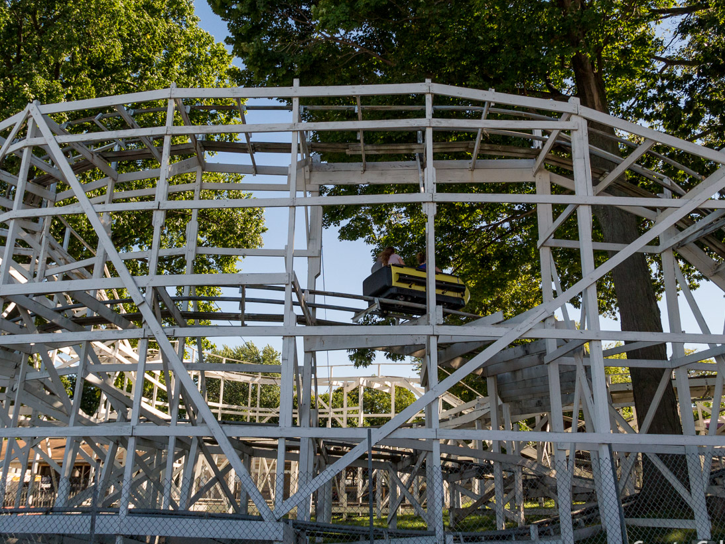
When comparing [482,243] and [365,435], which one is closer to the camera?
[365,435]

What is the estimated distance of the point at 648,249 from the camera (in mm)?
13326

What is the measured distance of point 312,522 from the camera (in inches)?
363

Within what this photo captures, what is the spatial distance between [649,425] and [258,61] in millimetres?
11797

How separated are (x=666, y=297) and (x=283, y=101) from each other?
8007 mm

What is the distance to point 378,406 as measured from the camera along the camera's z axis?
4806 centimetres

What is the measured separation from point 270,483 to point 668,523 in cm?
2311

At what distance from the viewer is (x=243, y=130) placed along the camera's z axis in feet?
39.6

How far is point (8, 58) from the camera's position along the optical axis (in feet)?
63.4

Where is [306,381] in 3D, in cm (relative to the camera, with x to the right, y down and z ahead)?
(-93, 180, 1208)

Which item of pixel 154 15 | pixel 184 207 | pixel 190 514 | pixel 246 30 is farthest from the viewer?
pixel 154 15

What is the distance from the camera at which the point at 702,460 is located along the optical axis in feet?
45.2

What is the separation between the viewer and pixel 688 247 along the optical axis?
13.5 m

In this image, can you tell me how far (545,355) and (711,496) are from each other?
3.79m

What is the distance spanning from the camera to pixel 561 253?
64.8 feet

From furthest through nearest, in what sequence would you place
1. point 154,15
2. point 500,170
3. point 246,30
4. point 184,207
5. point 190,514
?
point 154,15 → point 246,30 → point 500,170 → point 184,207 → point 190,514

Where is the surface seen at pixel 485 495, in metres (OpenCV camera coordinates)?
(2.58, 4.66, 15.38)

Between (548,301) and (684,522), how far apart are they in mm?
3836

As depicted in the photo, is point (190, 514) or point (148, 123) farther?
point (148, 123)

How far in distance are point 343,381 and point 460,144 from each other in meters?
17.3

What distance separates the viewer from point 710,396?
75.6 feet

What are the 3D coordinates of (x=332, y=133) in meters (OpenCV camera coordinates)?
(-0.74, -3.44, 18.18)

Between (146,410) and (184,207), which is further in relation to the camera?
(146,410)
